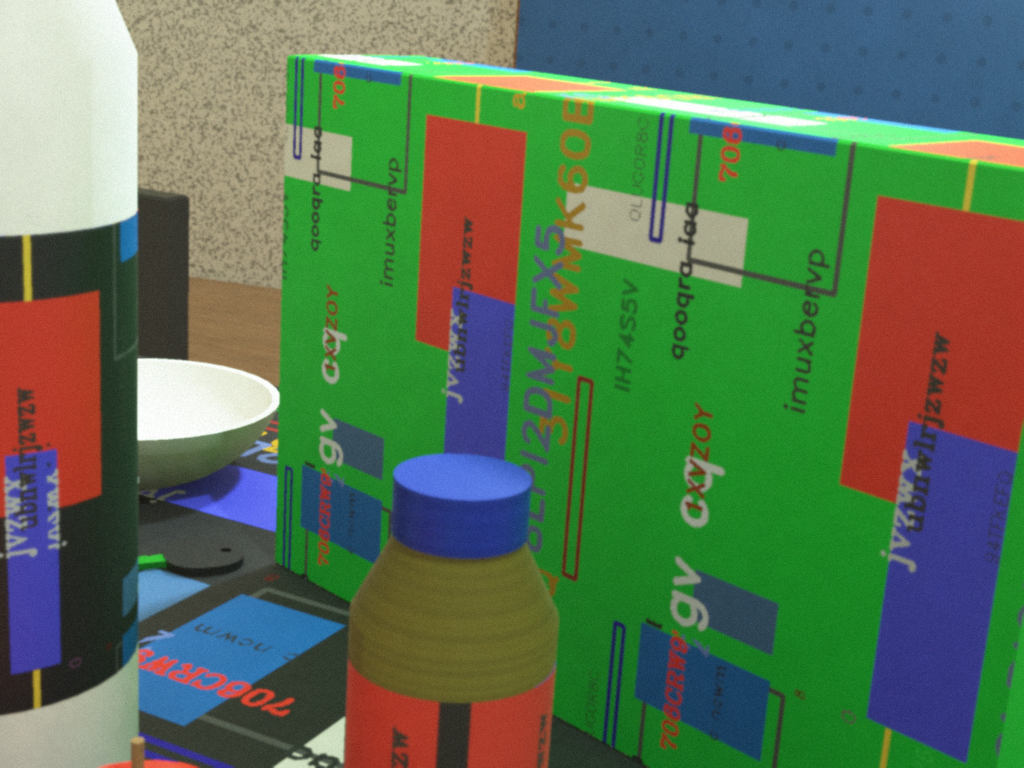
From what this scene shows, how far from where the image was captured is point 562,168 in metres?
0.404

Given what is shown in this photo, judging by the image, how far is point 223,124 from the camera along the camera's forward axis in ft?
13.045

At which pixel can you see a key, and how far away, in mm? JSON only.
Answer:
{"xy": [197, 557], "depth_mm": 525}

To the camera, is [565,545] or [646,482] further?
[565,545]

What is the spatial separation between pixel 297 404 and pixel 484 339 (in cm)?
10.0

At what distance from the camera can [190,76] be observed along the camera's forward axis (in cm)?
397.2

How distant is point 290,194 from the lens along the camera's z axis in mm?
495

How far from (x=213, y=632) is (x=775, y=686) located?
19.0cm

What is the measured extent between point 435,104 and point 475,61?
11.043ft

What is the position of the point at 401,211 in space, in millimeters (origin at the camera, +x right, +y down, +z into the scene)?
(-34, -52, 455)

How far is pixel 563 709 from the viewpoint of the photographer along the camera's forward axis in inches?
17.11

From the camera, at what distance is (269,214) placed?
3.999 metres

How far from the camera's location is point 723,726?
1.282 feet

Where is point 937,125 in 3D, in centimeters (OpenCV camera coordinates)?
(38.4, -23.3, 135.0)

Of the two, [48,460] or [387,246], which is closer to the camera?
[48,460]

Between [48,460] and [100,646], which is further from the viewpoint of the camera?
[100,646]

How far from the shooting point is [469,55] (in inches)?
146.65

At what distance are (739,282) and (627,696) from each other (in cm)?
12.4
